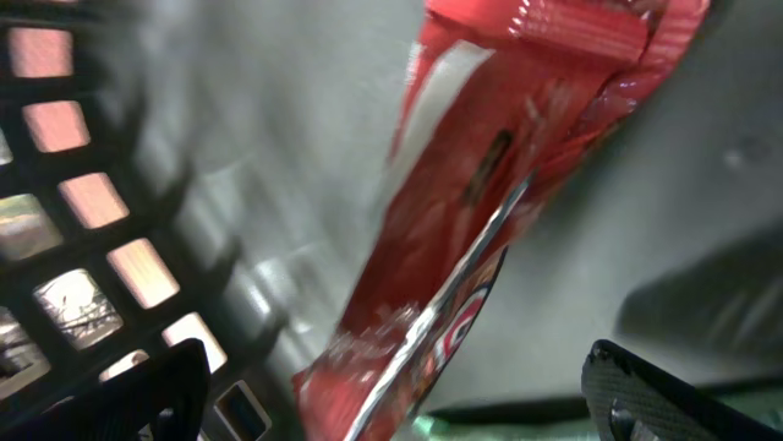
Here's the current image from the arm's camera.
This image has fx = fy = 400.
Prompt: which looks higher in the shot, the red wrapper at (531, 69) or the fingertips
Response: In the shot, the red wrapper at (531, 69) appears higher than the fingertips.

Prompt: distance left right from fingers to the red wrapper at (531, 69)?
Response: For the red wrapper at (531, 69): 0.024 metres right.

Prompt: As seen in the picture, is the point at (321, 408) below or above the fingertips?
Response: The point at (321, 408) appears below the fingertips in the picture.

